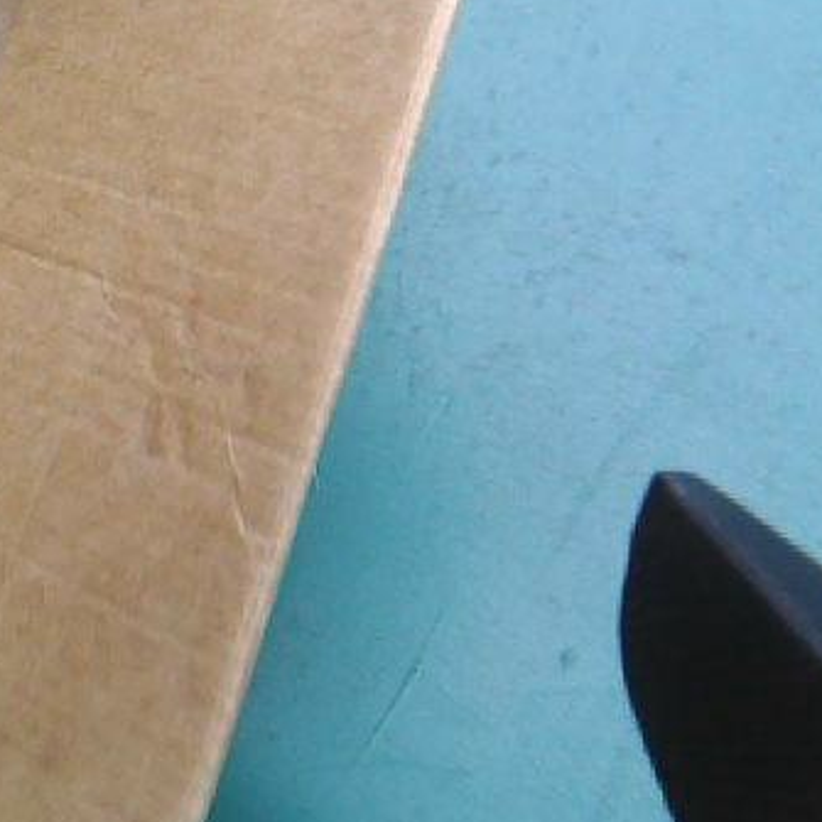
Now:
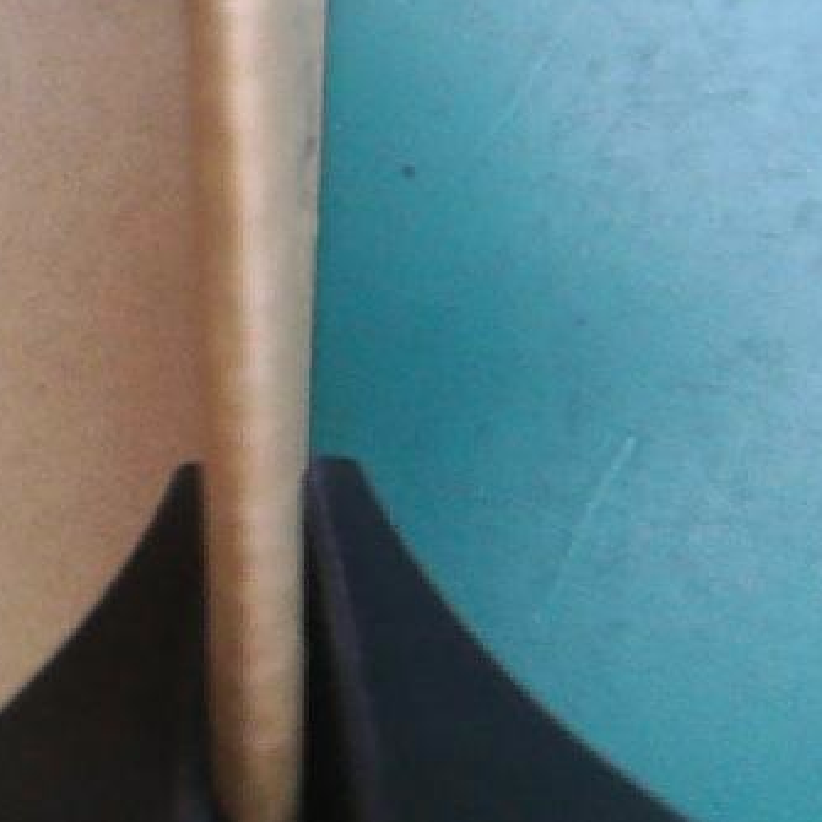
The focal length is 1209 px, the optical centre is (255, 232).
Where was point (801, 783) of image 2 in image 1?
[541, 609]
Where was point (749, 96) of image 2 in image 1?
[506, 211]
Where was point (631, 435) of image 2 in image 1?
[447, 393]
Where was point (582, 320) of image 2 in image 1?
[421, 326]
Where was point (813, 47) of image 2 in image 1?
[536, 188]
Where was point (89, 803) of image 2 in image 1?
on the gripper
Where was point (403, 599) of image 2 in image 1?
on the gripper
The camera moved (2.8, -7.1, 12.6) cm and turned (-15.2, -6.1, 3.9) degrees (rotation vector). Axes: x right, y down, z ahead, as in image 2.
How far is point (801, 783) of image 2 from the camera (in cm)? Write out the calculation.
In image 1: (541, 609)
Lens distortion: small
Without the rotation = (541, 609) rotated by (15.2, 6.1, -3.9) degrees = (680, 259)
Parallax in y = 259 - 783 = -524 px
Pixels from centre = 259 - 232 = 27 px
Depth = (focal length * move down - pixels from centre * move ahead) / parallax = (1209 * (-7.1) - 27 * 12.6) / (-524) = (-8583.9 - 340.2) / (-524) = -8924.1 / (-524) = 17.0 cm
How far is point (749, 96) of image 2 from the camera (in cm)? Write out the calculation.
In image 1: (506, 211)
Lens distortion: small
Without the rotation = (506, 211) rotated by (15.2, 6.1, -3.9) degrees = (645, -148)
Parallax in y = -148 - 96 = -244 px
Pixels from centre = -148 - 232 = -380 px
Depth = (focal length * move down - pixels from centre * move ahead) / parallax = (1209 * (-7.1) - (-380) * 12.6) / (-244) = (-8583.9 - (-4788)) / (-244) = -3795.9 / (-244) = 15.6 cm
